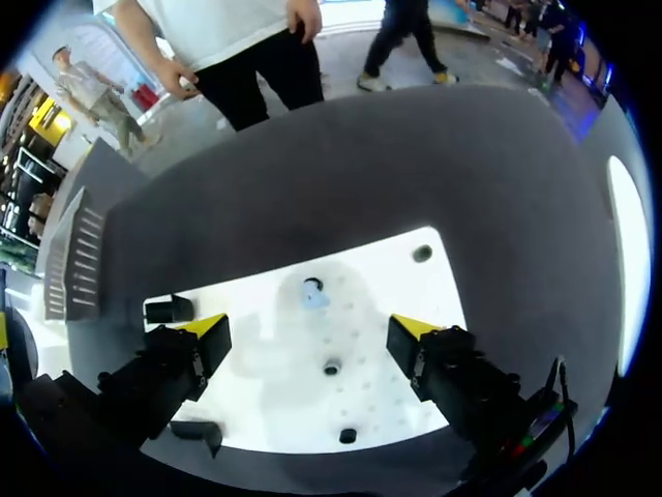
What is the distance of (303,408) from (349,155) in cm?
21.6

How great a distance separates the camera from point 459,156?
0.168 meters

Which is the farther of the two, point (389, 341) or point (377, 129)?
point (377, 129)

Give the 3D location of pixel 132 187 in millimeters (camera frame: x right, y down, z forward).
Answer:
(-980, -284, 827)

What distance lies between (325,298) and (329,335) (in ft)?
0.088

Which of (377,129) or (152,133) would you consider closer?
(377,129)

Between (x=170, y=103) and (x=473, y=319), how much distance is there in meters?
3.272

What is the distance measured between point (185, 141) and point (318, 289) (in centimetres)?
197.1

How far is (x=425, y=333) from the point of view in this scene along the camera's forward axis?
0.078 metres

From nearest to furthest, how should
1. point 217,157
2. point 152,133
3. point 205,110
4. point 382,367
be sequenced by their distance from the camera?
point 382,367
point 217,157
point 205,110
point 152,133

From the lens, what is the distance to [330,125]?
0.684ft

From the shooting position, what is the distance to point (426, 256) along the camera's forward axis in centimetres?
14.4

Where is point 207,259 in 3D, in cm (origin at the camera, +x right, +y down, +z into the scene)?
(-10.4, 1.7, 18.8)

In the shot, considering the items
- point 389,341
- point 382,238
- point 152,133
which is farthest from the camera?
point 152,133

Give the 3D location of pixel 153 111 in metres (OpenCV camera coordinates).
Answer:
(-2.215, -1.757, 1.928)

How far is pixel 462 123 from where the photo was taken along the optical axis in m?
0.178

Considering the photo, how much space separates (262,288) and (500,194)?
227 mm

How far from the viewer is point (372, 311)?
141 mm

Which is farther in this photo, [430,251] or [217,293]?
[217,293]

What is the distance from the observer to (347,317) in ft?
0.470

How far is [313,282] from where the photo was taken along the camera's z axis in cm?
15.0

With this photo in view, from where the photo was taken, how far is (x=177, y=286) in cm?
18.7

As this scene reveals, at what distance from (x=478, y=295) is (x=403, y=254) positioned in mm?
71
